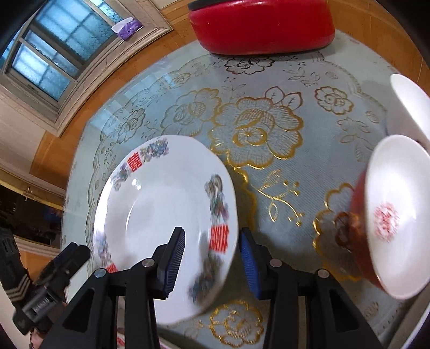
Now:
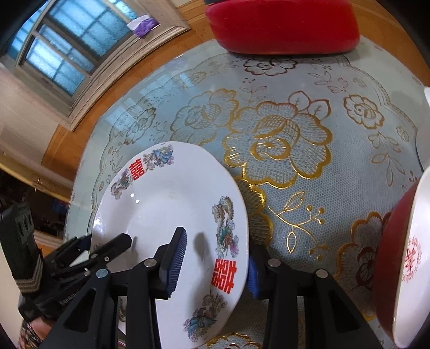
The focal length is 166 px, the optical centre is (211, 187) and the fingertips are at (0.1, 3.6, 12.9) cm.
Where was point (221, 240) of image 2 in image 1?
[214, 210]
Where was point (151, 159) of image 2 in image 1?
[148, 152]
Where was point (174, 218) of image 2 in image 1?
[171, 204]
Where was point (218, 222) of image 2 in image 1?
[210, 197]
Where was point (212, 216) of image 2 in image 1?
[205, 192]
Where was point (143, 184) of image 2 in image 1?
[142, 174]
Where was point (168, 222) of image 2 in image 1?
[166, 207]
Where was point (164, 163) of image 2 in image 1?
[159, 154]
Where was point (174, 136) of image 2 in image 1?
[165, 132]
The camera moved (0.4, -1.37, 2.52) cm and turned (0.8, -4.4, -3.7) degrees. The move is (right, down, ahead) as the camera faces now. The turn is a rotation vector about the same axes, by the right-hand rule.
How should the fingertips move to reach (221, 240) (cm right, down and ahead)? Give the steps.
In image 1: (214, 210)
Lens distortion: small
Without the rotation = (214, 210) rotated by (-0.8, 4.4, 3.7) degrees = (225, 213)
Shift in y = 213 − 240 = -27 px
Pixels from centre = 213 − 187 = 26 px
Depth = (focal length × move down − pixels from centre × move ahead) / shift = (166 × (-1.37) − 26 × 2.52) / (-27) = (-227.42 − 65.52) / (-27) = -292.94 / (-27) = 10.8 cm
Right of the camera ≈ 0.7 cm
Down from the camera ≈ 3.6 cm
Offset = (right, down, depth) − fingertips = (0.7, 3.6, 10.8) − (0.1, 3.6, 12.9) = (0.6, 0.0, -2.1) cm
Is that point where the fingertips would close? yes
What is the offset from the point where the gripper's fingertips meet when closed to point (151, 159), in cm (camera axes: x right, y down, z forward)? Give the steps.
In image 1: (148, 152)
Lens distortion: too large to triangulate
Estimated depth ≈ 16.2 cm
Right of the camera ≈ -6.2 cm
Down from the camera ≈ -2.9 cm
Offset = (right, down, depth) − fingertips = (-6.2, -2.9, 16.2) − (0.1, 3.6, 12.9) = (-6.3, -6.5, 3.3) cm
Is that point where the fingertips would close? no
